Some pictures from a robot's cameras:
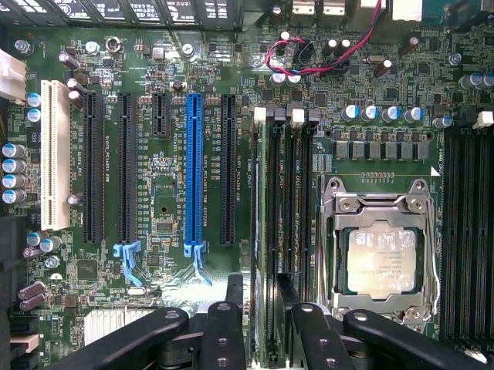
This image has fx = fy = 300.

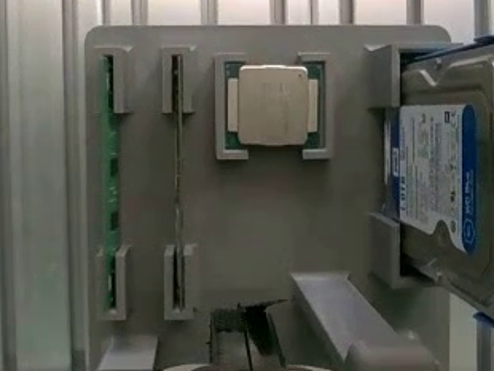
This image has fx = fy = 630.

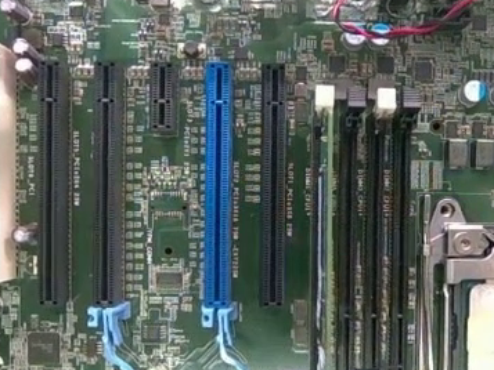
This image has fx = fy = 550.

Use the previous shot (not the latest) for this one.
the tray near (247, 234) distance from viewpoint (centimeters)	36.0
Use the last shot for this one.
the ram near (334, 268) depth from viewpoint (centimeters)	20.5
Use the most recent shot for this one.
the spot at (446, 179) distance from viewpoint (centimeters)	20.6
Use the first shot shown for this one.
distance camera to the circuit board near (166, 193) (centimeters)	19.0
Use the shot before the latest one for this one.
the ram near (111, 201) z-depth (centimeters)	33.8
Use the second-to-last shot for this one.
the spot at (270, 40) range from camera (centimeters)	35.1
